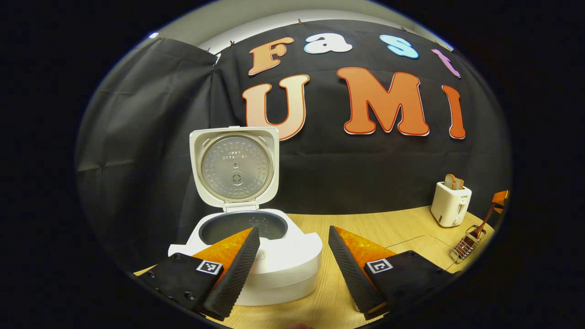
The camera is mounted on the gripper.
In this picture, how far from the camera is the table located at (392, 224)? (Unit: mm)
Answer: 434 millimetres
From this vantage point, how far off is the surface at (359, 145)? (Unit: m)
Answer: 0.483 metres
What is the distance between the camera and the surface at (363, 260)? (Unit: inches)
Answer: 2.9 inches
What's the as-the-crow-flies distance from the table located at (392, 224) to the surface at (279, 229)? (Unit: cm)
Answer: 44.5 centimetres
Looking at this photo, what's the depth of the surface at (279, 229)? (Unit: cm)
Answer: 33.5 centimetres
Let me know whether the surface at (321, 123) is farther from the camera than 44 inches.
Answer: no
